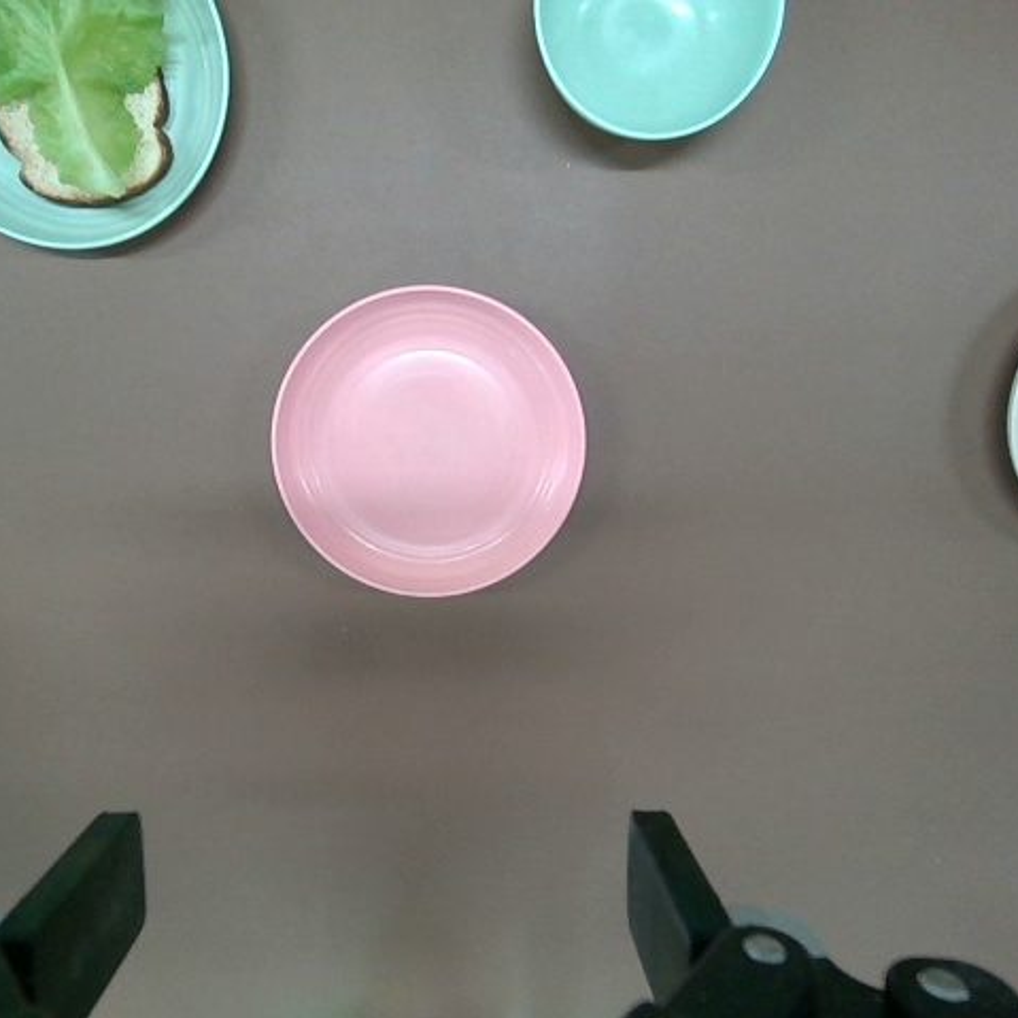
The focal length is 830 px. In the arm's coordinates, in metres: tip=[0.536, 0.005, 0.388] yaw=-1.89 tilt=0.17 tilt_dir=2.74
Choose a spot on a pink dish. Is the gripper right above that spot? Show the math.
Pink dish: at (430, 440)
Spot straight below the gripper: (431, 464)
Offset right in the image ≈ -0.001 m
Offset up in the image ≈ 0.015 m
Image right, in the arm's axes = (cos(yaw), sin(yaw)) = (cos(-1.89), sin(-1.89)) = (-0.314, -0.949)
Image up, in the arm's axes = (-sin(yaw), cos(yaw)) = (0.949, -0.314)
Move = offset right × image right + offset up × image up = -0.001 × (-0.314, -0.949) + 0.015 × (0.949, -0.314) = (0.015, -0.004) m
New position = tip + move = (0.536, 0.005) + (0.015, -0.004) = (0.551, 0.001) m
Length of the move = √(0.015² + (-0.004)²) = 0.016 m
Lined up (within 0.02 m)? 0.016 < 0.02, so yes
